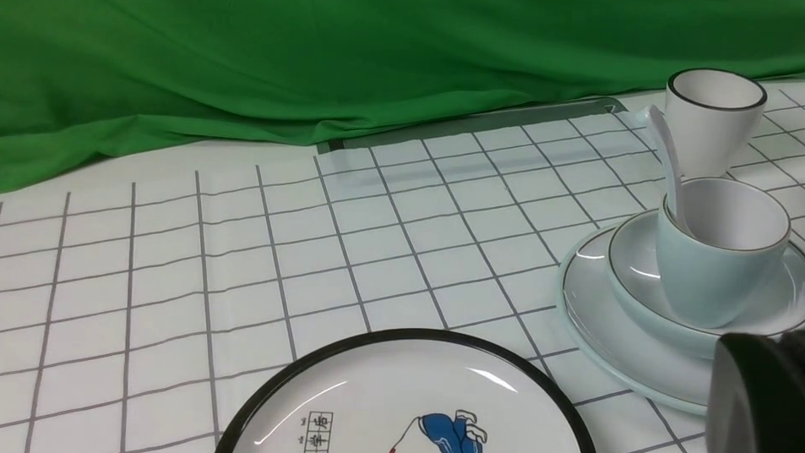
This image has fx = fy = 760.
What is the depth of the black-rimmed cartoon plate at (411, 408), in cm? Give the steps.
Physical size ≈ 17.4 cm
Edges: (241, 409), (573, 409)
Size in the image = 573 - 241 = 332 px
Depth = focal length * physical size / size in the image = 760 * 17.4 / 332 = 39.8 cm
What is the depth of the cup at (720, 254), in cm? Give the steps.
Physical size ≈ 6.9 cm
Edges: (656, 238), (778, 269)
Size in the image = sqrt((778 - 656)^2 + (269 - 238)^2) = 126 px
Depth = focal length * physical size / size in the image = 760 * 6.9 / 126 = 41.6 cm
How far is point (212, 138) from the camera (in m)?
0.665
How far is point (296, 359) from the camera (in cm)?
45.8
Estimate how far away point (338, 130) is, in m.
0.670
